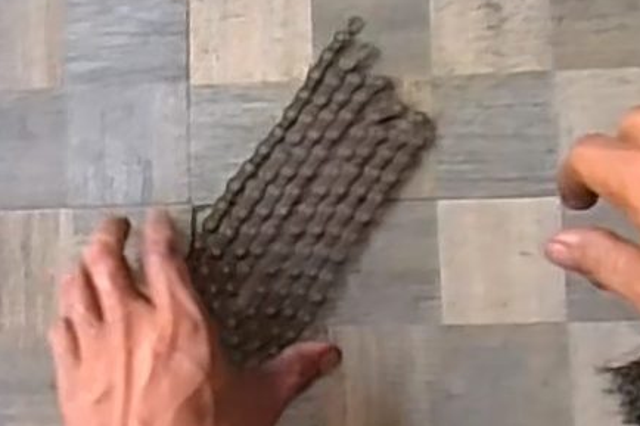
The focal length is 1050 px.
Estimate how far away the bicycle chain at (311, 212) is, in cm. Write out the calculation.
Opposite edges: (392, 79), (222, 342)
Physical size ≈ 17.2 cm
Size in pixels = √((392 − 222)² + (342 − 79)²) = 313 px
Distance = focal length × physical size / size in pixels = 1050 × 17.2 / 313 = 57.7 cm
